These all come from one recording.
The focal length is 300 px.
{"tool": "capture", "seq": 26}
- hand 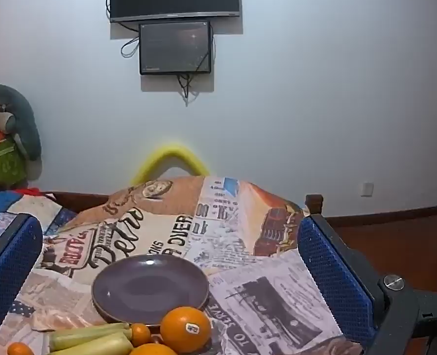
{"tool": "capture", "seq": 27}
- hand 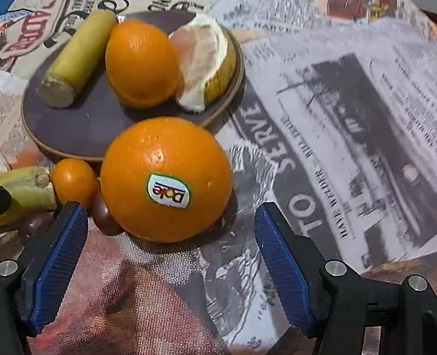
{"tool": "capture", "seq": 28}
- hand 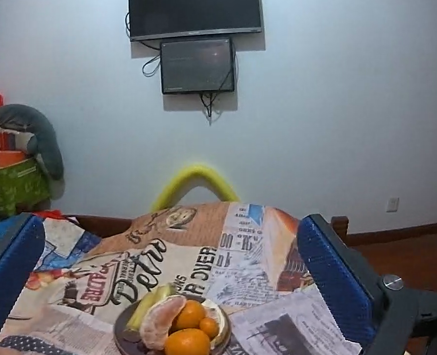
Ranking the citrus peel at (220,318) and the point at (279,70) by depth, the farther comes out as the point at (279,70).
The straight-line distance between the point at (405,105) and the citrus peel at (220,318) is 168.1 cm.
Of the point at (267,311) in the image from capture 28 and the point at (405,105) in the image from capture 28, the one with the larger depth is the point at (405,105) in the image from capture 28.
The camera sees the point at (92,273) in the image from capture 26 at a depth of 51.0 cm.
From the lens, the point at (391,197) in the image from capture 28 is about 171.7 cm away.
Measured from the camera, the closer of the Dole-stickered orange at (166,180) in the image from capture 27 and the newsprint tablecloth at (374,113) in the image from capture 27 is the Dole-stickered orange.
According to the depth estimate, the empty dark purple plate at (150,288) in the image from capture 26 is 49.8 cm from the camera.
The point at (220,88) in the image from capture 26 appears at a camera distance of 162.5 cm.
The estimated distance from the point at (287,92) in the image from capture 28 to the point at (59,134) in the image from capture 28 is 141.4 cm.
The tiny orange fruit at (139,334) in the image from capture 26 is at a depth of 36.3 cm.
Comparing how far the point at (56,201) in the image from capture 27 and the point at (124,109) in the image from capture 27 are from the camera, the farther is the point at (124,109) in the image from capture 27.
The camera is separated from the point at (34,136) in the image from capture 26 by 161.0 cm.
